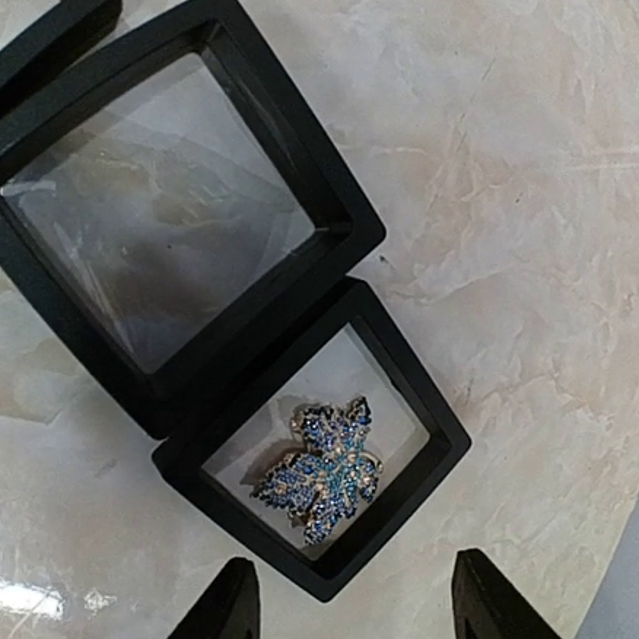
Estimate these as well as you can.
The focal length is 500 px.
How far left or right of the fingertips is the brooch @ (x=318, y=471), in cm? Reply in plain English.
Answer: Laterally, the brooch @ (x=318, y=471) lies away from the gripper tips by 0.8 centimeters to the left.
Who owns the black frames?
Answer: Can't tell from the photo
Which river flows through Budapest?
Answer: The Danube
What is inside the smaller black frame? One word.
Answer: Brooch
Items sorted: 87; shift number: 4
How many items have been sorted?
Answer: 87 items have been sorted.
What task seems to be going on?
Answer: Handling jewelry display frames
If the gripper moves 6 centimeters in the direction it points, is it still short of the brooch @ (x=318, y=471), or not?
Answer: No.
